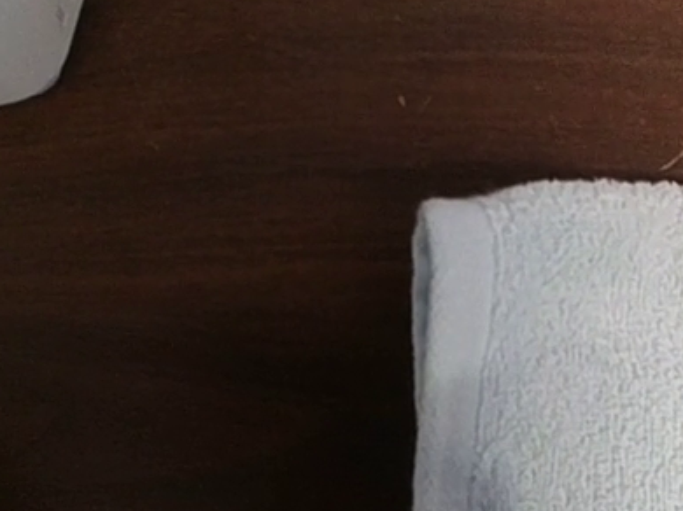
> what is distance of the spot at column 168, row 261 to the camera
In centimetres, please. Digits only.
14
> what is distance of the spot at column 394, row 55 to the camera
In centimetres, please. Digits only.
16
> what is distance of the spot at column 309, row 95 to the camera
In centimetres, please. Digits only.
15
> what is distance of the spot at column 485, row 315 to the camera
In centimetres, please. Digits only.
11
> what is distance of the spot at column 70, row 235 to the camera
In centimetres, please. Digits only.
15
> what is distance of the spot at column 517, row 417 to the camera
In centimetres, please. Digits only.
11
